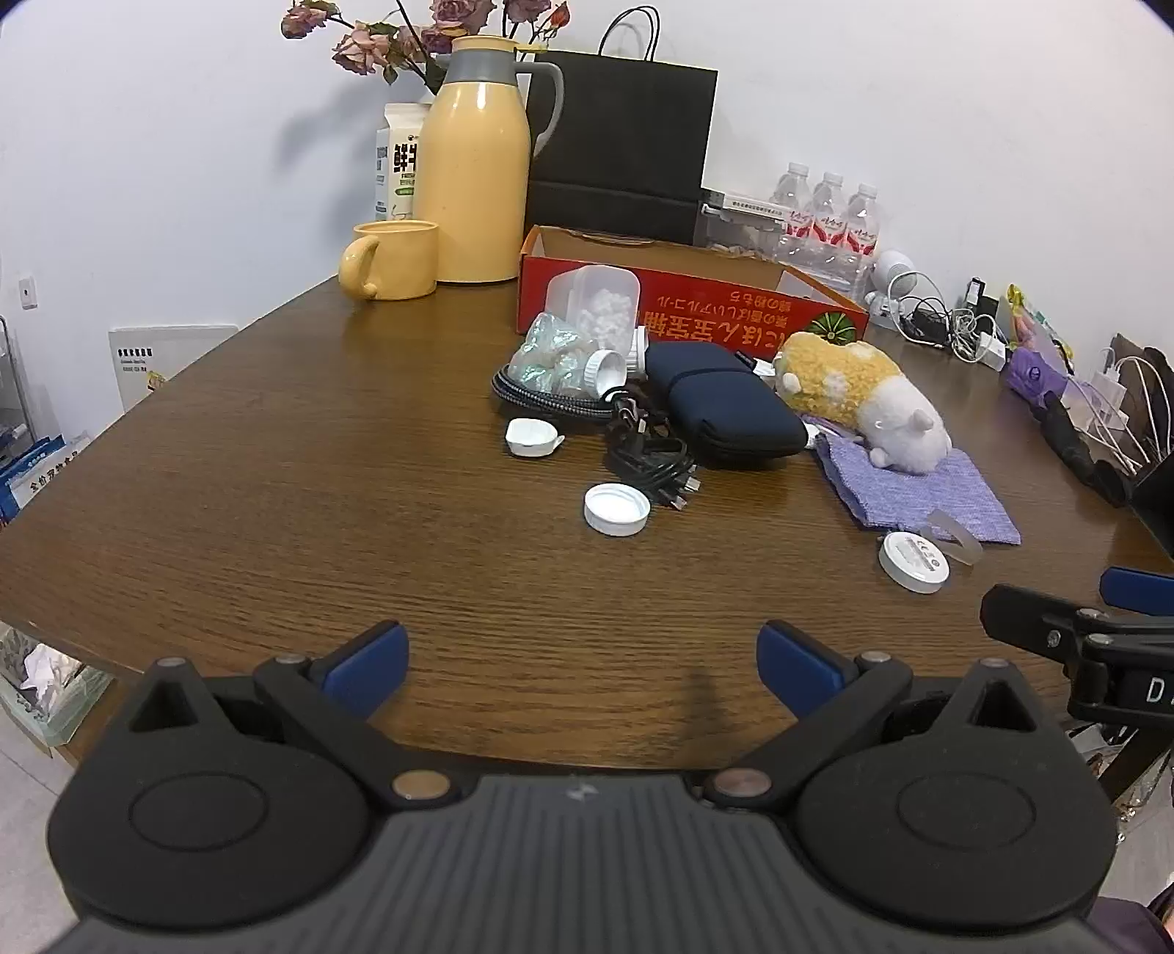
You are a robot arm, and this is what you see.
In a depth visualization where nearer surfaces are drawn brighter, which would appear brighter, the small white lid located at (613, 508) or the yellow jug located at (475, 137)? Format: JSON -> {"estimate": "the small white lid"}
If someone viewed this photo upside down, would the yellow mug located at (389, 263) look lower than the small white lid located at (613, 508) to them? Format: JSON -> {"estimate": "yes"}
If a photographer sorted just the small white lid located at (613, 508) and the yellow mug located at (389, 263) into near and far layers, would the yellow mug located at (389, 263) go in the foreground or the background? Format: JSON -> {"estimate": "the background"}
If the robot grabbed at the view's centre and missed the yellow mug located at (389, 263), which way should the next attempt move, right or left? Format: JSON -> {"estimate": "left"}
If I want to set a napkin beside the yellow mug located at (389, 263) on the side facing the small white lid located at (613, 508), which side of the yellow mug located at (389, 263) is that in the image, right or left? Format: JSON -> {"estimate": "right"}
